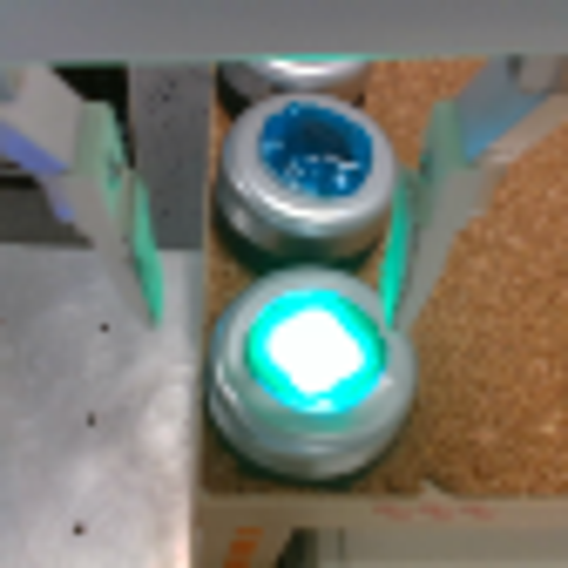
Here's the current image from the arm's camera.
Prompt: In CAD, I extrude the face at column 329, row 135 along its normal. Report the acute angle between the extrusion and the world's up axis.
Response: 14°.

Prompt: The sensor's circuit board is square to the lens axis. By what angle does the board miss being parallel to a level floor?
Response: 32°.

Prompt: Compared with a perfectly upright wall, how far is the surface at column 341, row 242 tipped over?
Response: 11°.

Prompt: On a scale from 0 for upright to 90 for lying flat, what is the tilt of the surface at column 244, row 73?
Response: 10°.

